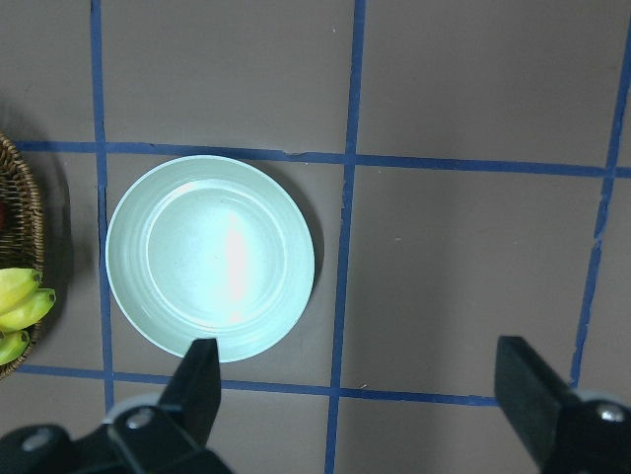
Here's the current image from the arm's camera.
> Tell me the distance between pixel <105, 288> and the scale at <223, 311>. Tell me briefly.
I don't see any scale in this image.
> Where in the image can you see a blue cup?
I don't see a blue cup.
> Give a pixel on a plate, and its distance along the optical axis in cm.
<211, 258>, 44.7 cm
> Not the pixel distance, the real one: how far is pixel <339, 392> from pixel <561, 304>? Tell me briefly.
About 23.6 cm.
